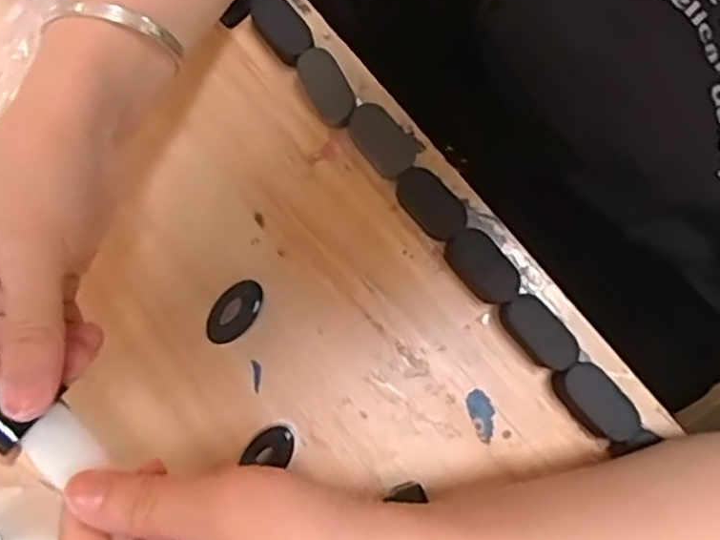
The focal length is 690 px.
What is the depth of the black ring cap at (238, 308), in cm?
32.4
